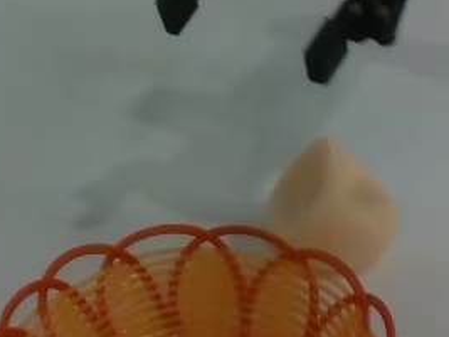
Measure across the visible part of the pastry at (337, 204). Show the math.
Physical size ≈ 5.4 cm
Edge pixels: (281, 176), (394, 232)
Size in pixels = √((394 − 281)² + (232 − 176)²) = 126 px
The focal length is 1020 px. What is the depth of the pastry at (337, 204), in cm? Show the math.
Depth = focal length × physical size / size in pixels = 1020 × 5.4 / 126 = 43.7 cm
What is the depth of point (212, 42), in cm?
68.5
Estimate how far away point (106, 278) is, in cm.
36.9
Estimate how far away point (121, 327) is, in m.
0.368
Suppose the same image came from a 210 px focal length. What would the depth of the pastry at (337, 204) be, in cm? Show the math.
Depth = focal length × physical size / size in pixels = 210 × 5.4 / 126 = 9.0 cm
